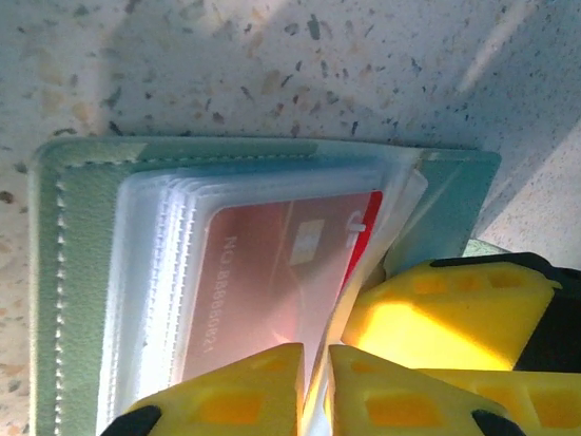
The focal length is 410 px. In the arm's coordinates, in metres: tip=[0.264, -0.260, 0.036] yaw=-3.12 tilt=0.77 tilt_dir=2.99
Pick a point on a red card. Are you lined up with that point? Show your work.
Red card: at (278, 279)
Spot straight below the gripper: (279, 333)
Gap right in the picture: about 0.001 m
Gap up in the picture: about 0.017 m
Picture right, in the arm's axes = (cos(yaw), sin(yaw)) = (cos(-3.12), sin(-3.12)) = (-1.000, -0.022)
Picture up, in the arm's axes = (-sin(yaw), cos(yaw)) = (0.022, -1.000)
Move = gap right * picture right + gap up * picture up = 0.001 * (-1.000, -0.022) + 0.017 * (0.022, -1.000) = (-0.001, -0.017) m
New position = tip + move = (0.264, -0.260) + (-0.001, -0.017) = (0.263, -0.277) m
Distance to move = sqrt((-0.001)^2 + (-0.017)^2) = 0.017 m
Lined up (within 0.02 m)? 0.017 < 0.02, so yes
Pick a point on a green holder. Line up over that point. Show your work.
Green holder: at (52, 279)
Spot straight below the gripper: (279, 333)
Gap right in the picture: about -0.037 m
Gap up in the picture: about 0.037 m
Picture right, in the arm's axes = (cos(yaw), sin(yaw)) = (cos(-3.12), sin(-3.12)) = (-1.000, -0.022)
Picture up, in the arm's axes = (-sin(yaw), cos(yaw)) = (0.022, -1.000)
Move = gap right * picture right + gap up * picture up = -0.037 * (-1.000, -0.022) + 0.037 * (0.022, -1.000) = (0.038, -0.036) m
New position = tip + move = (0.264, -0.260) + (0.038, -0.036) = (0.302, -0.296) m
Distance to move = sqrt(0.038^2 + (-0.036)^2) = 0.052 m
Lined up before the move (within 0.02 m)? 0.052 >= 0.02, so no
